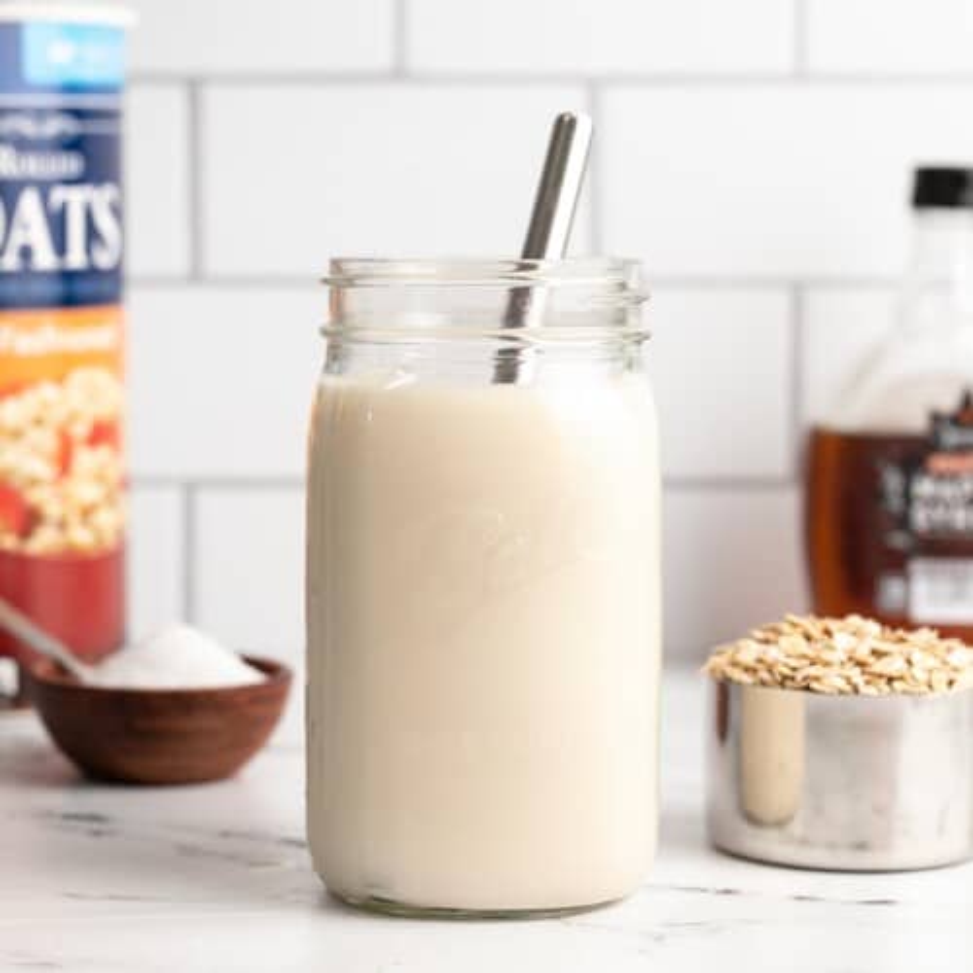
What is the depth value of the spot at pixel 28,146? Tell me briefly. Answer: 119.9 cm from the camera.
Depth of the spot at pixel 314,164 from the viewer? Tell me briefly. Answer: Around 134.7 cm.
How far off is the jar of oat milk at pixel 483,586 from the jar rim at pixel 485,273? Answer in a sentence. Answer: The distance is about 8.4 cm.
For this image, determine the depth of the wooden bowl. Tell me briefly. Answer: Close to 107.6 cm.
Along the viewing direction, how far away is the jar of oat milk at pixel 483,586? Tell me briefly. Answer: About 90.6 cm from the camera.
